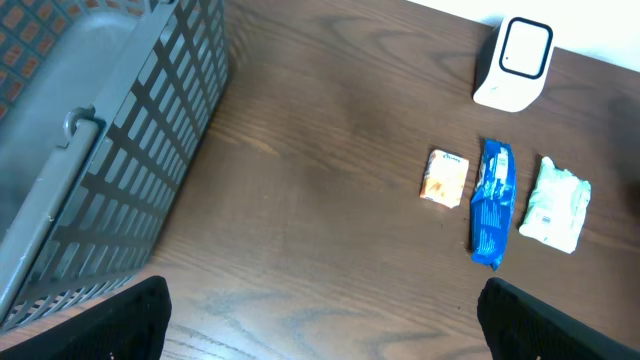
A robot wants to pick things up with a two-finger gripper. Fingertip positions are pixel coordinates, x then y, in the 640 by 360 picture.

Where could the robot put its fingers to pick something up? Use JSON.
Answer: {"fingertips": [[461, 195], [517, 212]]}

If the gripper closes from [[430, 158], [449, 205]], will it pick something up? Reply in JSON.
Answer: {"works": false, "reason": "too_narrow"}

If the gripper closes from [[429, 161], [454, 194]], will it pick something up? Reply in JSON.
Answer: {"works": false, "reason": "too_narrow"}

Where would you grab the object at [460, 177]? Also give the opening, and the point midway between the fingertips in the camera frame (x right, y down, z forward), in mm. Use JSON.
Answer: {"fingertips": [[413, 171], [465, 190]], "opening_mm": 85, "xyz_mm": [178, 2, 490]}

